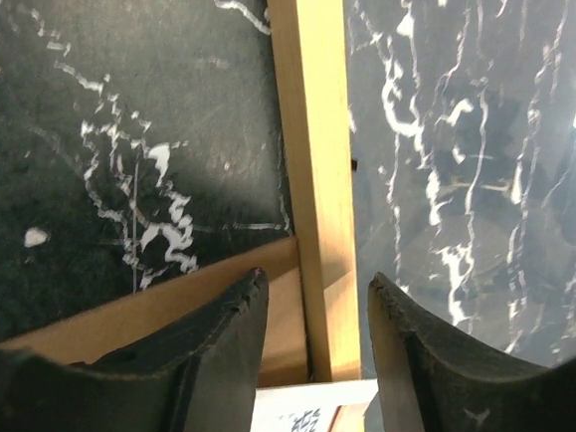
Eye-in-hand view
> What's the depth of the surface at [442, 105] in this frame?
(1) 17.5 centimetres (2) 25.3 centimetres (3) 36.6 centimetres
(1)
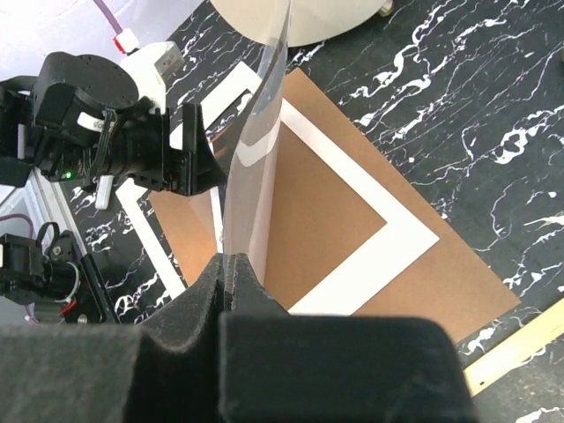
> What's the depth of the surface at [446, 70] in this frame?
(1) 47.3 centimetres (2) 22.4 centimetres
(1)
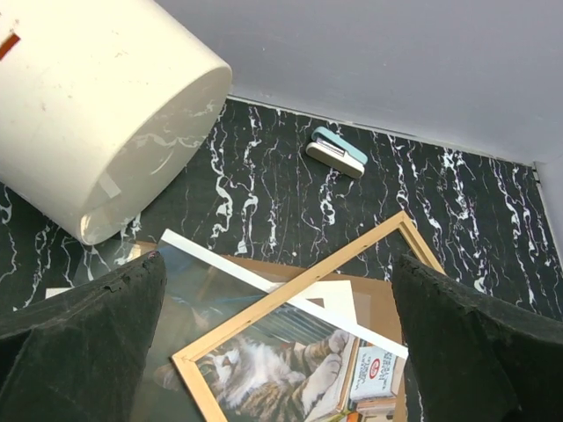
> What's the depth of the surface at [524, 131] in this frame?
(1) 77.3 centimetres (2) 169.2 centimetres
(1)
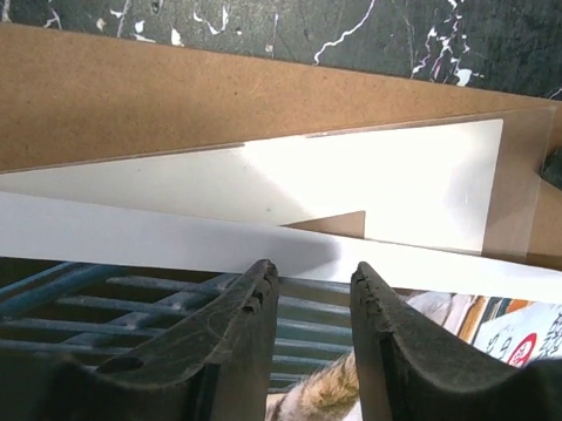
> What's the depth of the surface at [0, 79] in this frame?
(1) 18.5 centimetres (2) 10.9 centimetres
(2)
